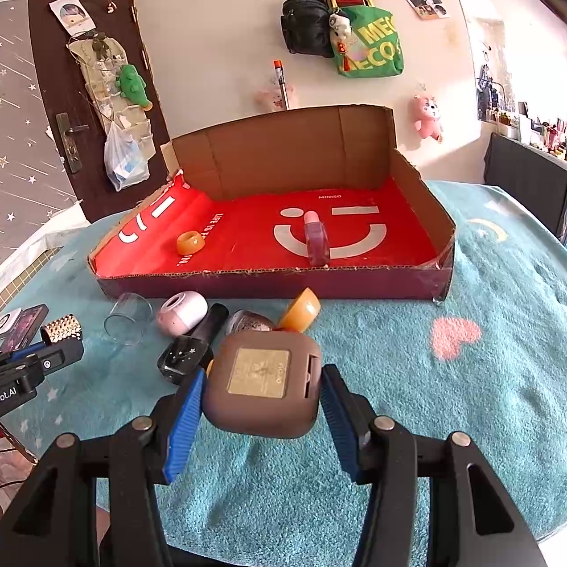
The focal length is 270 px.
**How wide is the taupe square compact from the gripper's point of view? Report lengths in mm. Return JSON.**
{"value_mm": 47}

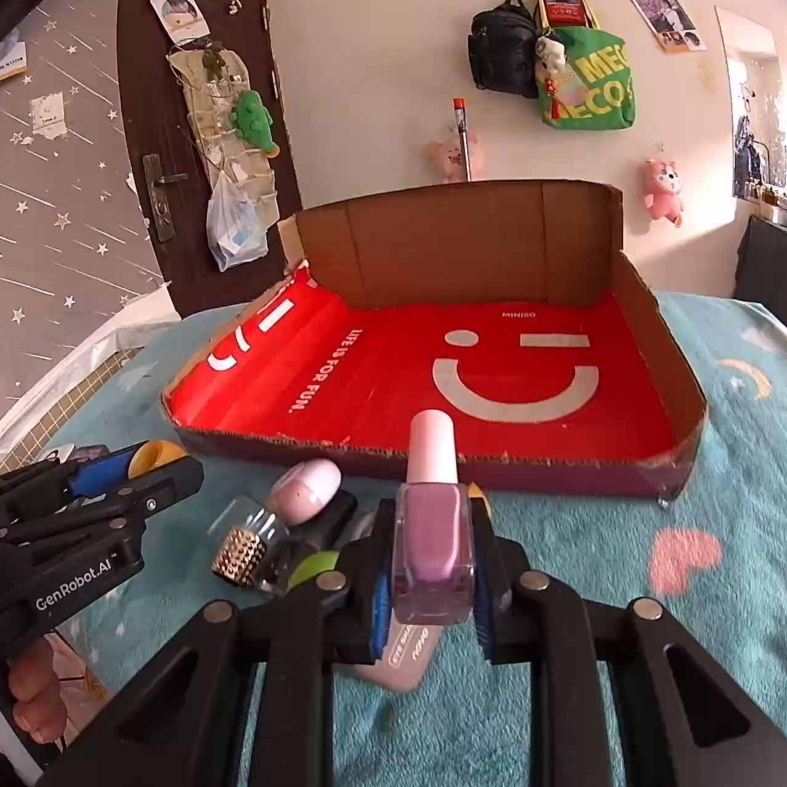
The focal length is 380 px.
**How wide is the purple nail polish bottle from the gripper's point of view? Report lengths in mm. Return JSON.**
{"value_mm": 19}

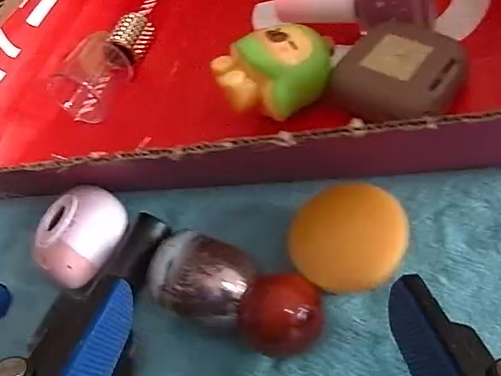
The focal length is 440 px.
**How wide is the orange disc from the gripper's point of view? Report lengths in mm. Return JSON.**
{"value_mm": 38}

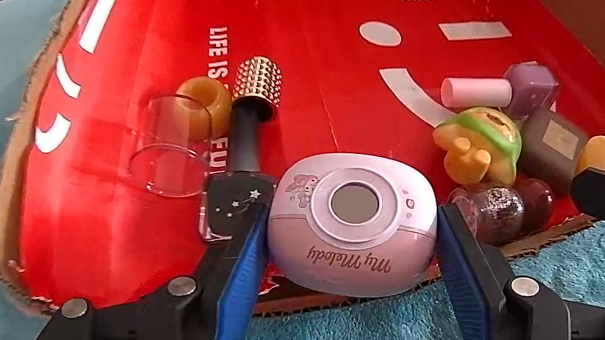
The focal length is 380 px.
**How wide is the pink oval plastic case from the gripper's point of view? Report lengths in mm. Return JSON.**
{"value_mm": 48}

